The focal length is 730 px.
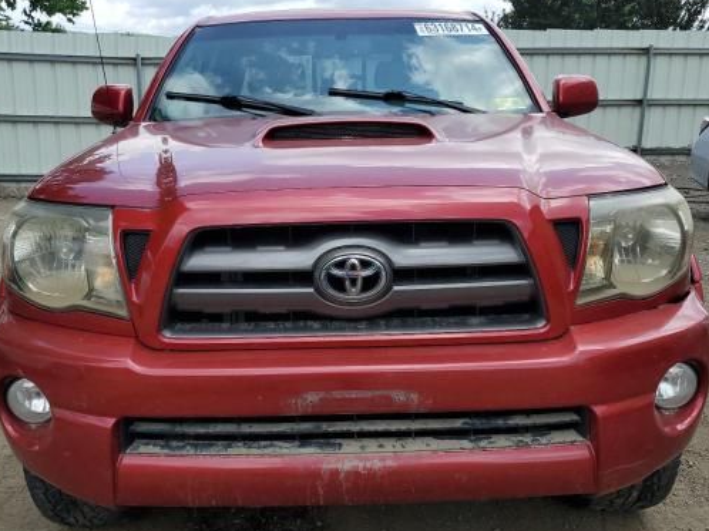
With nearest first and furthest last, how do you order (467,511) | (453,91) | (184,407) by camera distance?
(184,407), (467,511), (453,91)

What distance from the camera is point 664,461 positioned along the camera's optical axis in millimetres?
1822

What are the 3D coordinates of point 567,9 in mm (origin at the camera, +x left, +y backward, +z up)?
(-12008, -41765, 14459)

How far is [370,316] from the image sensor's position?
67.3 inches

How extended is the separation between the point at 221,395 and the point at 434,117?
1365mm

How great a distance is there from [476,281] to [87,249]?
3.05 feet

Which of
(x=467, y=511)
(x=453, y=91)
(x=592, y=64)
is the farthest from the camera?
(x=592, y=64)

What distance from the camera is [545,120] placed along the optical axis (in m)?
2.60

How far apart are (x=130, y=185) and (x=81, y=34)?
9834 mm

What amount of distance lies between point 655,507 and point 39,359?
199 centimetres

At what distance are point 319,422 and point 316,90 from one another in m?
1.54

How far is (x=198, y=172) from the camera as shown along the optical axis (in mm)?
1838

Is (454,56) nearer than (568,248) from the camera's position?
No

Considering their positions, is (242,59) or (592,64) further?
(592,64)

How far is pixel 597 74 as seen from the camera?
1183 cm

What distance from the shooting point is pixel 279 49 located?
305 cm

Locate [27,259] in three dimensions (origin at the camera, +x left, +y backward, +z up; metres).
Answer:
(0.81, -1.82, 0.01)

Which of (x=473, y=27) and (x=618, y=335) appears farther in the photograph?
(x=473, y=27)

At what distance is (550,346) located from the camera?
170cm

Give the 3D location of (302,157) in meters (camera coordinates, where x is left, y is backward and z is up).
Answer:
(0.14, -1.91, 0.28)

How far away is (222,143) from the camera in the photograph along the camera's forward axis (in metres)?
2.15

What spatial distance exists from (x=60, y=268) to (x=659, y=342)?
1.45 metres

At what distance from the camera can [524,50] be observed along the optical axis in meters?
11.4
